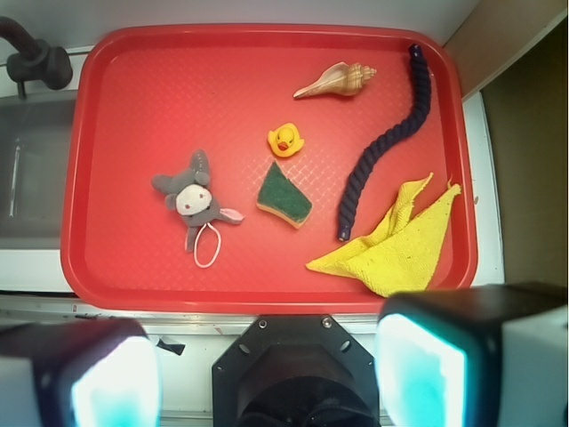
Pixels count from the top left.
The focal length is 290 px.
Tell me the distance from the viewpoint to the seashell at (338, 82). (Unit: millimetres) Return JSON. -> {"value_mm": 300}
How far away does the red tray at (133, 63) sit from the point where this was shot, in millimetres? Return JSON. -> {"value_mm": 319}
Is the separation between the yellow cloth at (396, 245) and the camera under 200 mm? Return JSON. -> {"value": false}
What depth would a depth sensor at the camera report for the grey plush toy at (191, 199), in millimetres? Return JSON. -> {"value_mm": 258}
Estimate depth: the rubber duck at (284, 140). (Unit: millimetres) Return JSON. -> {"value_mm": 294}
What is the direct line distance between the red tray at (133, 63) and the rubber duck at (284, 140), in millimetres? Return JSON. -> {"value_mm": 195}
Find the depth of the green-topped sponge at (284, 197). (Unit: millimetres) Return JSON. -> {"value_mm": 272}
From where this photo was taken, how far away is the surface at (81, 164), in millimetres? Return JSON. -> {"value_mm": 294}
